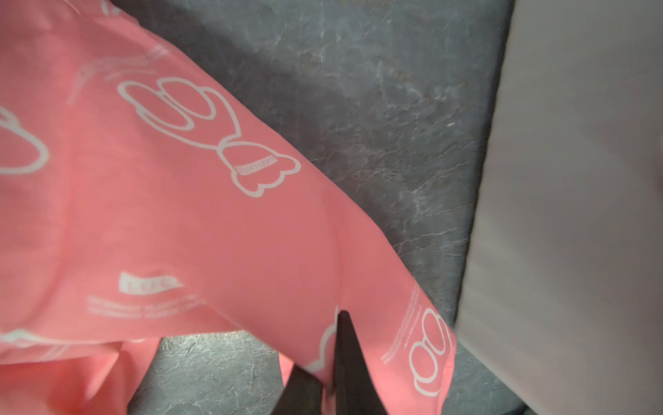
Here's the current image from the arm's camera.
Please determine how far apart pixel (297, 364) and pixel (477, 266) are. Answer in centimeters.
19.3 centimeters
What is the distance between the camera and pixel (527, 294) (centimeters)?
16.1 centimeters
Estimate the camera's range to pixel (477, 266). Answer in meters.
0.201 meters
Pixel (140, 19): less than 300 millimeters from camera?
yep
